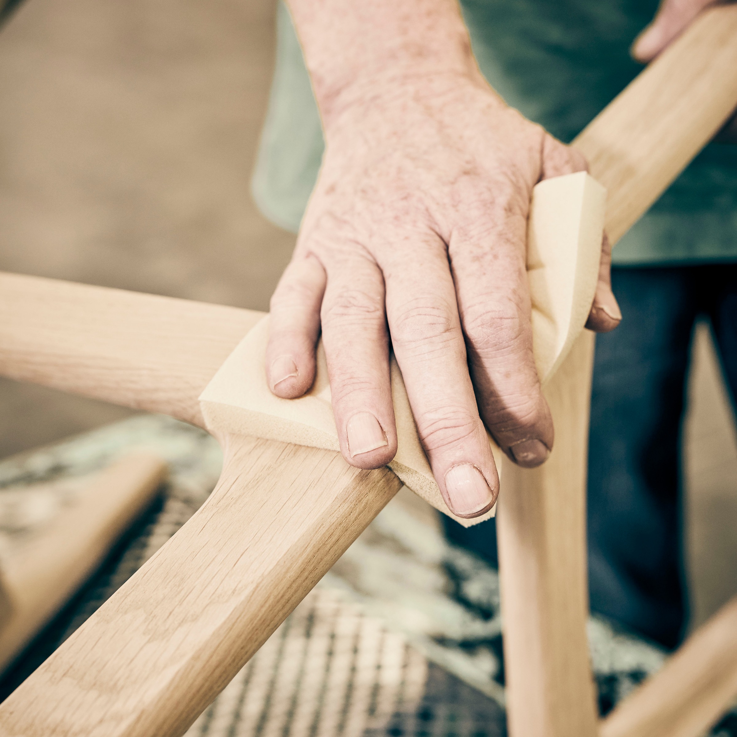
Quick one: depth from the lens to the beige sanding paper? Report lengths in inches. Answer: 9.8 inches.
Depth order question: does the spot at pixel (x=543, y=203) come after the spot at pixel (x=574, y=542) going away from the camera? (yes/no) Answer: No
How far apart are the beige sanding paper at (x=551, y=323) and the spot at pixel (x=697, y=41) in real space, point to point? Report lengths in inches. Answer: Approximately 5.9 inches.
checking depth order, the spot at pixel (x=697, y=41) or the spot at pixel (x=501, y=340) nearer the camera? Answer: The spot at pixel (x=501, y=340), it seems.
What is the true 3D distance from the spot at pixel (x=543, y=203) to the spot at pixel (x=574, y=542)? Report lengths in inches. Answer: Around 5.0 inches.
